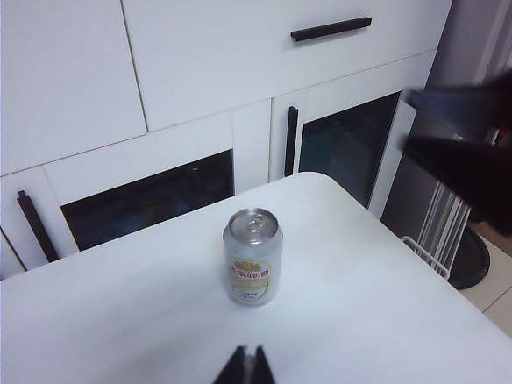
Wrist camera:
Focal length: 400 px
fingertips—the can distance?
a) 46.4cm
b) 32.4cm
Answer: b)
